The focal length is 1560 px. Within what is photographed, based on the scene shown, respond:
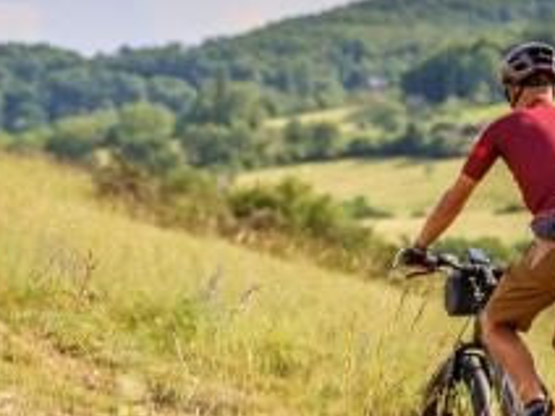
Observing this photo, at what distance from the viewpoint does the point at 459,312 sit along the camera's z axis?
840cm

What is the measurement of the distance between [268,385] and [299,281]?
9265 mm

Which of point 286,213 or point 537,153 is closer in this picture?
point 537,153

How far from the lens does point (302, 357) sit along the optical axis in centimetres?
1393

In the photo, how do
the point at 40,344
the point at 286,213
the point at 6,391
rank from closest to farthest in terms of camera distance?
the point at 6,391, the point at 40,344, the point at 286,213

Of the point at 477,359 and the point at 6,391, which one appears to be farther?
the point at 6,391

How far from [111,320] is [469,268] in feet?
23.6

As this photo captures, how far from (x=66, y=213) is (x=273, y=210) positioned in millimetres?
13953

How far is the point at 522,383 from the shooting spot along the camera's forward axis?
7.88 meters

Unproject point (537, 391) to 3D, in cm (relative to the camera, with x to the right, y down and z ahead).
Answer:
(132, 93, 782)

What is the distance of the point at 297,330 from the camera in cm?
1480

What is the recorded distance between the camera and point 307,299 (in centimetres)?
1898

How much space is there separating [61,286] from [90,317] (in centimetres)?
41

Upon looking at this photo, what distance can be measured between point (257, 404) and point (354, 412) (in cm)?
77

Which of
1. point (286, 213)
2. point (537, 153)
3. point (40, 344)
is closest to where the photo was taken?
point (537, 153)

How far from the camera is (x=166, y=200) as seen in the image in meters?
36.8

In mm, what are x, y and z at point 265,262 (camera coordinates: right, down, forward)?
(-186, 898, 25557)

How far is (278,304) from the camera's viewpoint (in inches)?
670

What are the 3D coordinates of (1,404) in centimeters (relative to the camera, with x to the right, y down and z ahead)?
(-200, 143, 1155)

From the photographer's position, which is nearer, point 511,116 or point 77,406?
point 511,116

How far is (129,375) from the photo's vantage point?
1327 centimetres

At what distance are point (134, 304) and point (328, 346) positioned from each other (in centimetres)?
242

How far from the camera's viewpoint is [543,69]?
8044 mm
